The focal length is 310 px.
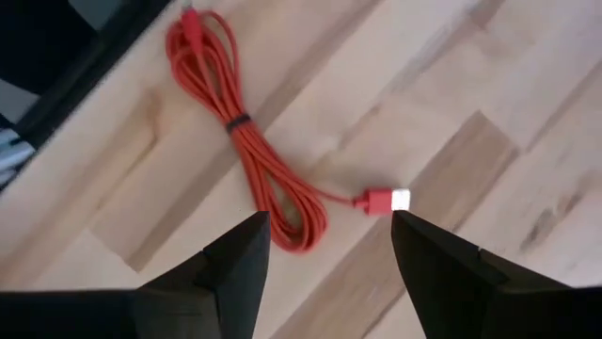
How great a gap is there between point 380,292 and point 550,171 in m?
0.13

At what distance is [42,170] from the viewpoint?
180 mm

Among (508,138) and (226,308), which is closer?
(226,308)

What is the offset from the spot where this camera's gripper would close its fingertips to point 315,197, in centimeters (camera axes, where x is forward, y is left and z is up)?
(6.7, 0.6, 0.3)

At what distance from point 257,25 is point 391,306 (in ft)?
0.61

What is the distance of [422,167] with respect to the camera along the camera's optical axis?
0.18 meters

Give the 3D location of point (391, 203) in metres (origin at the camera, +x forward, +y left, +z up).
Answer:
(0.177, -0.049, -0.020)

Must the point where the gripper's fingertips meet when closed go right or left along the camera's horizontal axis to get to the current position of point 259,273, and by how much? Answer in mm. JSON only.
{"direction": "left", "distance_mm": 25}

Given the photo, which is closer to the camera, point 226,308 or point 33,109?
point 226,308

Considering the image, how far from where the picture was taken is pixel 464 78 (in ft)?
0.60

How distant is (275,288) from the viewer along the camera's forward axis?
183 mm

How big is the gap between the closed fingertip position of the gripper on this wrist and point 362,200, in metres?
0.07

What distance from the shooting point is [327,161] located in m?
0.18

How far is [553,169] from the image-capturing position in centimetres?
18.5

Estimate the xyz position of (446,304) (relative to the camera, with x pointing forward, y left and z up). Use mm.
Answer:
(73, -33, -32)

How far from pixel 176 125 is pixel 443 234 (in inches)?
6.16

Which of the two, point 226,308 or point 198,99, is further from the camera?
point 198,99

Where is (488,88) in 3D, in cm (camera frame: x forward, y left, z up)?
(18.4, -11.0, 5.0)

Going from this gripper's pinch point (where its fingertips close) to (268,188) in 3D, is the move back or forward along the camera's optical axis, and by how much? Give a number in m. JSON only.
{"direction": "forward", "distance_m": 0.063}

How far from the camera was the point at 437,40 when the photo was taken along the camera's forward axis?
0.600 ft

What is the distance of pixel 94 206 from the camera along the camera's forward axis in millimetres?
180

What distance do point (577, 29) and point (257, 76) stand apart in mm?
196

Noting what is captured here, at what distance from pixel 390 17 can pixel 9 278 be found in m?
0.28

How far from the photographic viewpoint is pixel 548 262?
186 mm

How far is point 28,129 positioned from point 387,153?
21.2 centimetres
